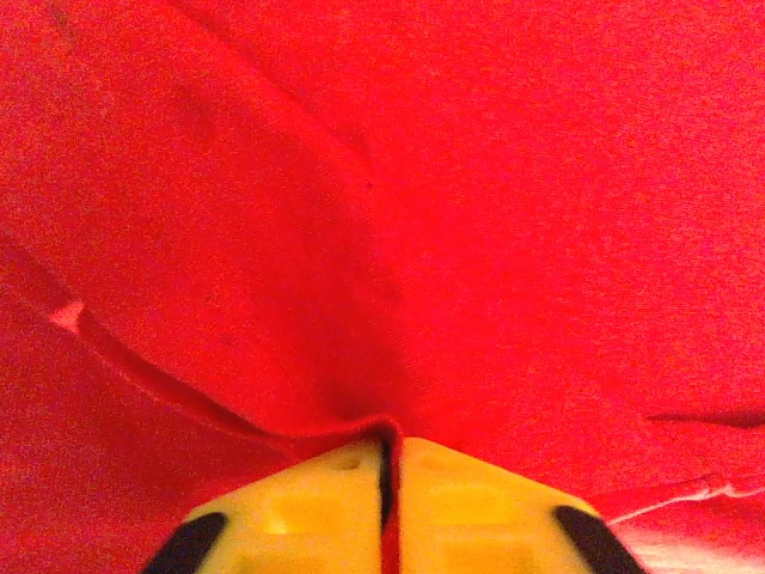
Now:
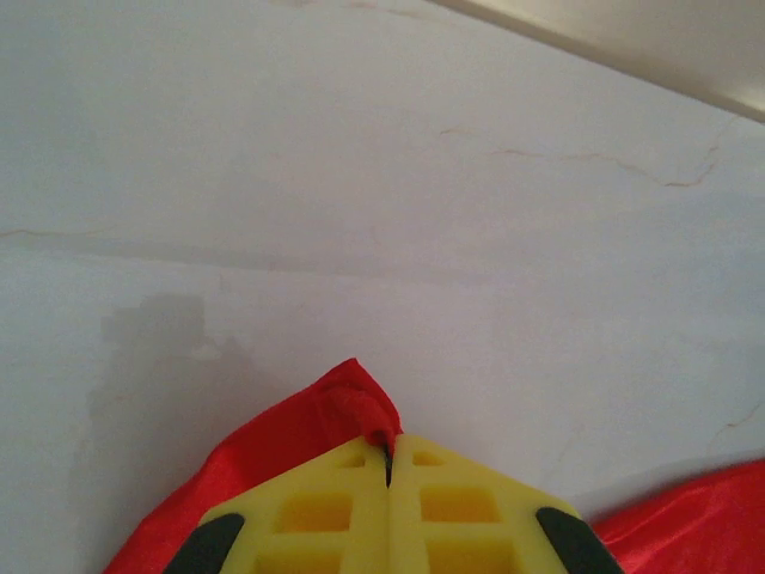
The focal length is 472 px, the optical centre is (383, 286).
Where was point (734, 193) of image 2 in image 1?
out of view
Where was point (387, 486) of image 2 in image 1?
on the gripper
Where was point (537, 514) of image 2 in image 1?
on the gripper
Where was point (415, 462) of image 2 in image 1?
on the gripper
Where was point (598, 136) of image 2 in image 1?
out of view
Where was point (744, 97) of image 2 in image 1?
out of view
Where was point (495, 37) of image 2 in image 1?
out of view
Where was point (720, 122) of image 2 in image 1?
out of view
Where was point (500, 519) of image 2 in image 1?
on the gripper
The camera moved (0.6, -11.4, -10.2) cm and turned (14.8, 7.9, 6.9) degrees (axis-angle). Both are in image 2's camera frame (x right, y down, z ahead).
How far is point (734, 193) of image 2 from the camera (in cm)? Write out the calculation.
In image 1: out of view, so can't triangulate
Depth ≈ 34.2 cm
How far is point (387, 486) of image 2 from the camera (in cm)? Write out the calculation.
In image 1: it moves with the camera, so can't triangulate
Depth ≈ 7.1 cm
